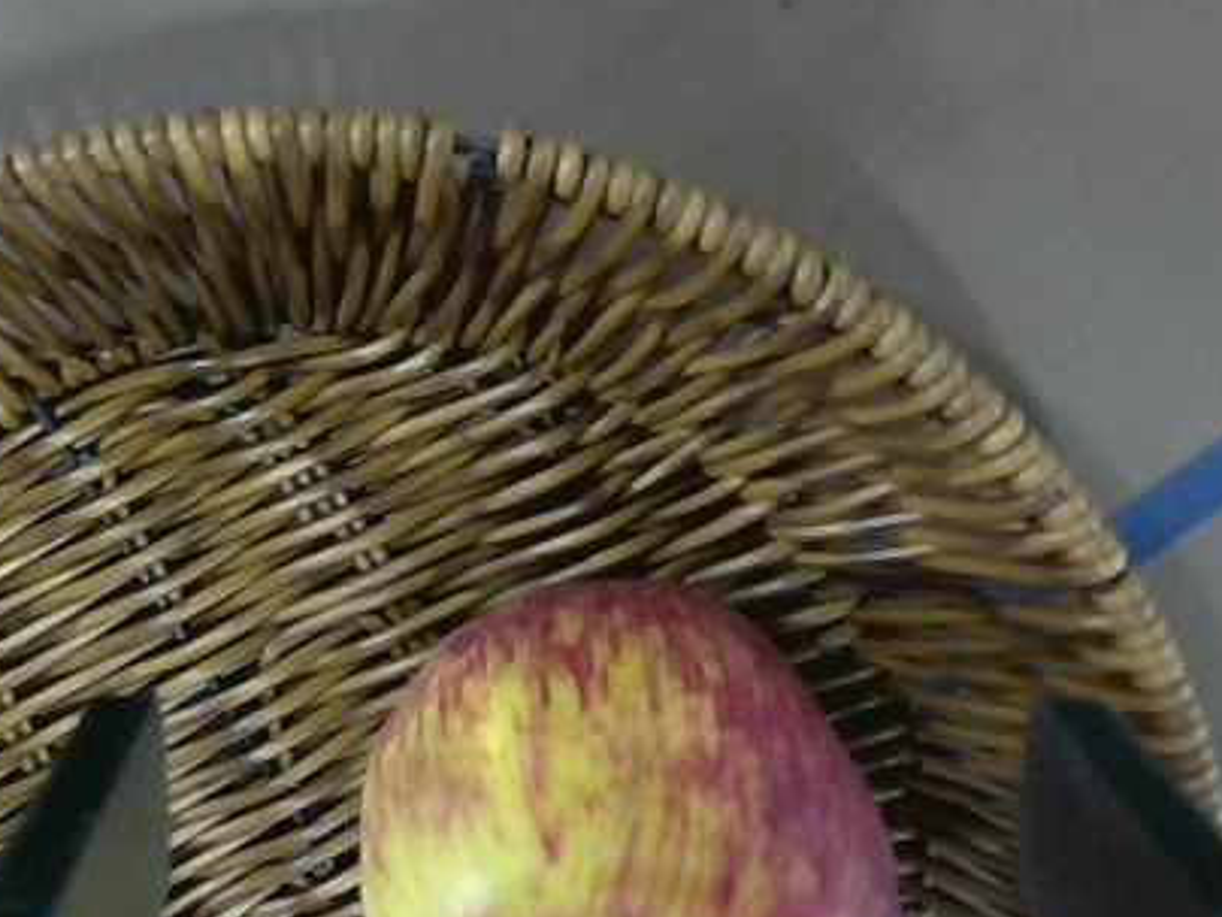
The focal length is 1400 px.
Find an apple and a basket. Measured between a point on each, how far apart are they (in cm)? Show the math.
Apple: pixel (615, 806), depth ≈ 15.8 cm
Basket: pixel (207, 410), depth ≈ 19.1 cm
Offset across the image ≈ 6.7 cm
Depth offset = 19.1 - 15.8 = 3.3 cm
Total distance = √(offset across the image² + depth offset²) = √(6.7² + 3.3²) = 7.5 cm
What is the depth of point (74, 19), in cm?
18.1
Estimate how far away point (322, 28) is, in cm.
18.2
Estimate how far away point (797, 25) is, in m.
0.187
